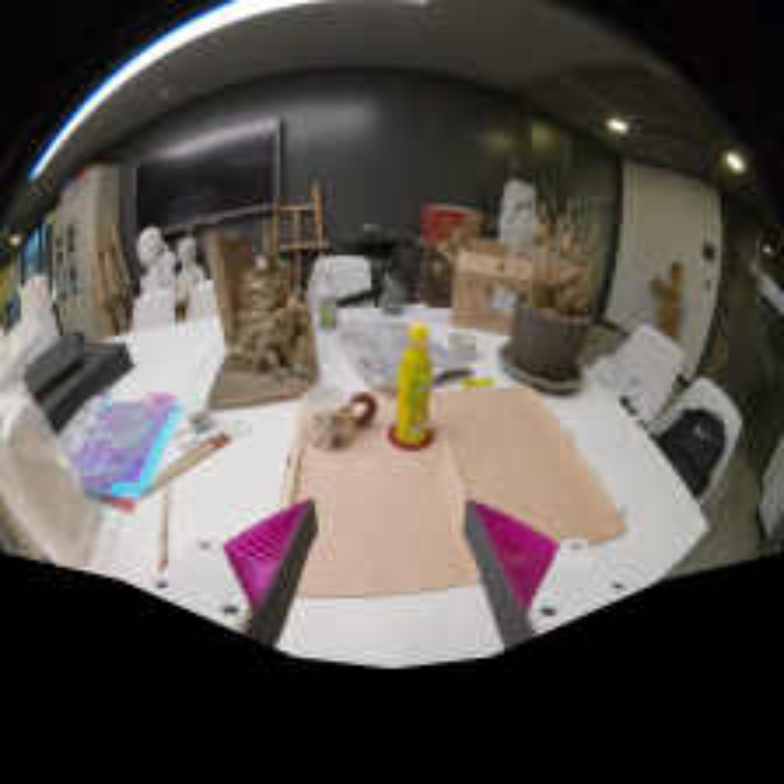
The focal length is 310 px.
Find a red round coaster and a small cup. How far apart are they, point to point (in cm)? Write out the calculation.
Red round coaster: at (390, 435), depth ≈ 59.2 cm
Small cup: at (334, 425), depth ≈ 52.4 cm
Gap across the image ≈ 10.1 cm
Depth gap = 59.2 - 52.4 = 6.8 cm
Distance = √(gap across the image² + depth gap²) = √(10.1² + 6.8²) = 12.2 cm
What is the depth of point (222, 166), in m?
1.659
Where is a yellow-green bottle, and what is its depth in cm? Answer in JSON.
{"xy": [414, 376], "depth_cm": 48.8}
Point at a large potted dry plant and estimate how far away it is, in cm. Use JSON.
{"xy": [551, 323], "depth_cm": 65.9}
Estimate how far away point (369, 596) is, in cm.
33.2
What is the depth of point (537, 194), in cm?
236.5
